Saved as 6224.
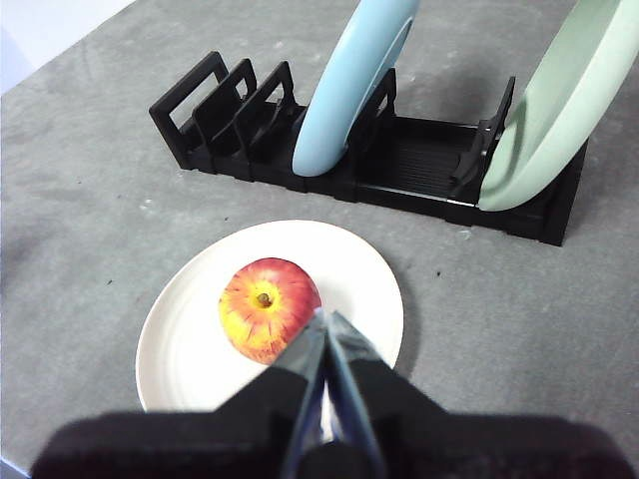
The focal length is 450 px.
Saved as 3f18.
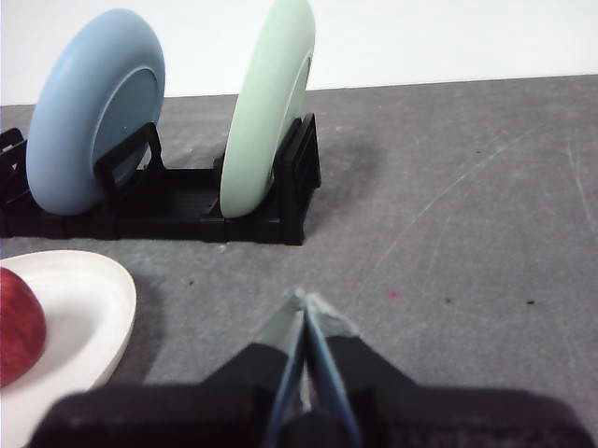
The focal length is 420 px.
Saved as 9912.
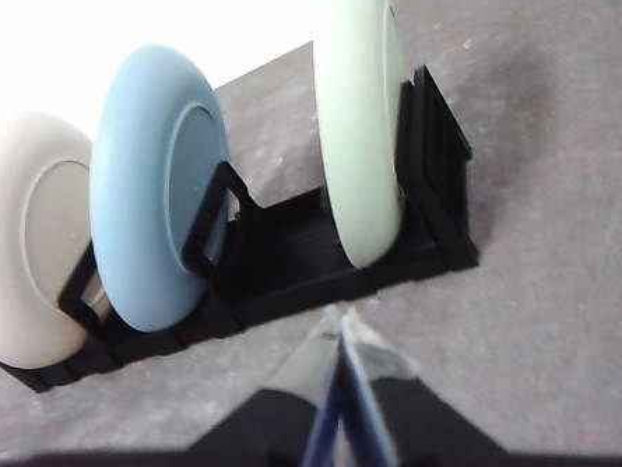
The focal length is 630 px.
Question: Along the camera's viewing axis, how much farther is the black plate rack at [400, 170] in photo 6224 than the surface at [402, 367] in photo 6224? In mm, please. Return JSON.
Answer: {"answer_mm": 120}

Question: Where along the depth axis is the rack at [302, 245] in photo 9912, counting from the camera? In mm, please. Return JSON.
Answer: {"answer_mm": 483}

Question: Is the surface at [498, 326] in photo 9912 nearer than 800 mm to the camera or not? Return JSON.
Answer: {"answer": true}

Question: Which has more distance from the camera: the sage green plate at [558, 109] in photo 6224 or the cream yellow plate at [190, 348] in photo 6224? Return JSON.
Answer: {"answer": "cream yellow plate"}

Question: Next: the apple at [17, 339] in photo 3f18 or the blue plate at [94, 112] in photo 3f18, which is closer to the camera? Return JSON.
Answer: {"answer": "apple"}

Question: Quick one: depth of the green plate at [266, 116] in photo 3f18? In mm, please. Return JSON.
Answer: {"answer_mm": 283}

